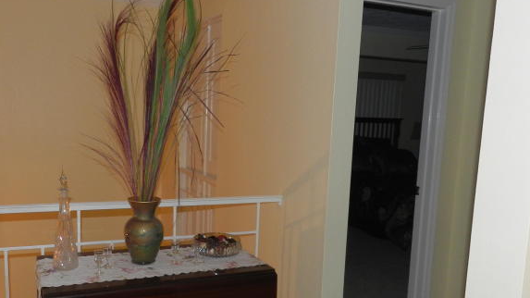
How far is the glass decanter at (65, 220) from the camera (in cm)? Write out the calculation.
Edge pixels: (64, 173), (63, 270)
Real size ≈ 39.1 cm
Size in pixels = √((64 - 63)² + (270 - 173)²) = 97 px
Focal length ≈ 490 px
Distance from the camera = focal length × real size / size in pixels = 490 × 39.1 / 97 = 197.5 cm
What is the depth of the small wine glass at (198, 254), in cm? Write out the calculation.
Edge pixels: (194, 243), (200, 265)
Real size ≈ 10.1 cm
Size in pixels = √((200 - 194)² + (265 - 243)²) = 23 px
Distance from the camera = focal length × real size / size in pixels = 490 × 10.1 / 23 = 215.2 cm
